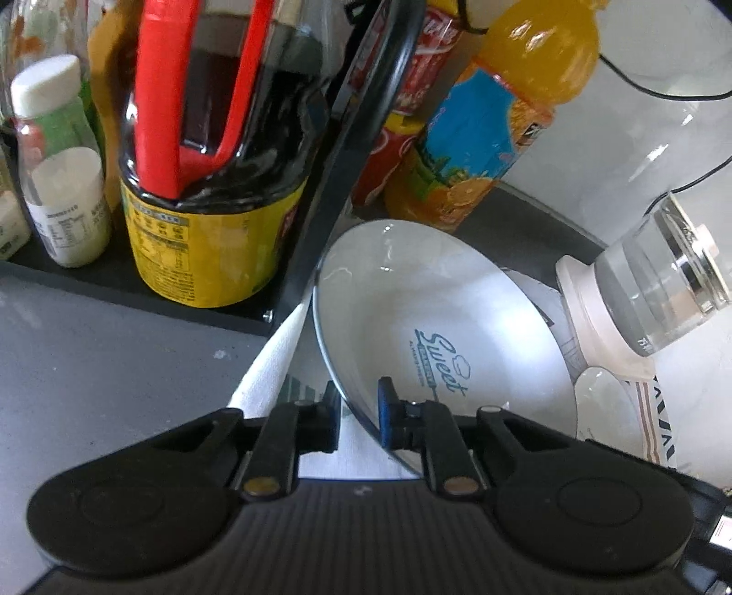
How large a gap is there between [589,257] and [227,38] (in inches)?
21.08

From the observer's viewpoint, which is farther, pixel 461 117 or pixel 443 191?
pixel 443 191

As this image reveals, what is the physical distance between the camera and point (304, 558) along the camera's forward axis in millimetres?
41

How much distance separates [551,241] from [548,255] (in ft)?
0.076

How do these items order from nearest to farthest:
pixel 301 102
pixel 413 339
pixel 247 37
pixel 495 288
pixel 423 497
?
pixel 423 497, pixel 247 37, pixel 301 102, pixel 413 339, pixel 495 288

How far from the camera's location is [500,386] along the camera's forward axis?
224 mm

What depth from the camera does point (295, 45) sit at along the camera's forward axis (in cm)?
9.7

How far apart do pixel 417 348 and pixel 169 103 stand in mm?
193

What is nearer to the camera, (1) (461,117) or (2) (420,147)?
(1) (461,117)

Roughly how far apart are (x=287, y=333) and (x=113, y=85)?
6.62 inches

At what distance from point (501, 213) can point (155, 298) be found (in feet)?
1.208

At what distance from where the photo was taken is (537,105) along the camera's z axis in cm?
19.3

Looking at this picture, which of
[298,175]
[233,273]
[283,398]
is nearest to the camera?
[298,175]

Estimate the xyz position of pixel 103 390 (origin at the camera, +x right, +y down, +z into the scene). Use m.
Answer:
(-0.158, 0.052, 0.158)

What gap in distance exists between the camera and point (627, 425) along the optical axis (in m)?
0.296

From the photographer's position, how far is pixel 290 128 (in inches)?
4.74

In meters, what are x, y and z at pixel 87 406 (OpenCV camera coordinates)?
(-0.166, 0.062, 0.149)

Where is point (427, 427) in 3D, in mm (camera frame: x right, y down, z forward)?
(18, 33, 87)

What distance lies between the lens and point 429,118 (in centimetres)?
24.6

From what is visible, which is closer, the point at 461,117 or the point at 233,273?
the point at 233,273

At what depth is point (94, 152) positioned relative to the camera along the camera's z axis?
13.9 centimetres

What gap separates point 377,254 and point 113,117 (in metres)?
0.190

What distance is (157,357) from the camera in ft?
0.602
